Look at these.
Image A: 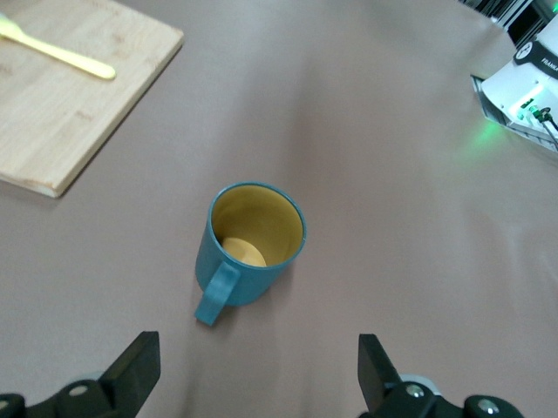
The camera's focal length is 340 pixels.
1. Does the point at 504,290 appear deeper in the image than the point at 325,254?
yep
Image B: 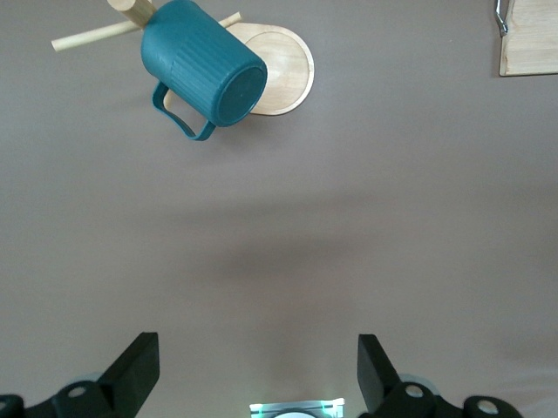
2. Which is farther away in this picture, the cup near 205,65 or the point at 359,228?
the point at 359,228
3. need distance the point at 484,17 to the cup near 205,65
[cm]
49.5 centimeters
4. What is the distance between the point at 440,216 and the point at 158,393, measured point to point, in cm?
66.0 centimeters
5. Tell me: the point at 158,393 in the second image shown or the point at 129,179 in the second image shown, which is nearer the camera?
the point at 129,179 in the second image shown
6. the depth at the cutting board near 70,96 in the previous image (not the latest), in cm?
37.2 centimeters
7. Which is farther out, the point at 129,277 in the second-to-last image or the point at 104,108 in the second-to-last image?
the point at 104,108 in the second-to-last image
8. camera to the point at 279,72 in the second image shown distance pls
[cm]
54.2 centimeters
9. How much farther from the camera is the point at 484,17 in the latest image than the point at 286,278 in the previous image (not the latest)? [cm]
17.9 centimeters
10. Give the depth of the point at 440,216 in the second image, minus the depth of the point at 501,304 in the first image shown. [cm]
16.6 centimeters
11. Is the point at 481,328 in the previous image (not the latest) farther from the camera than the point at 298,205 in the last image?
nope
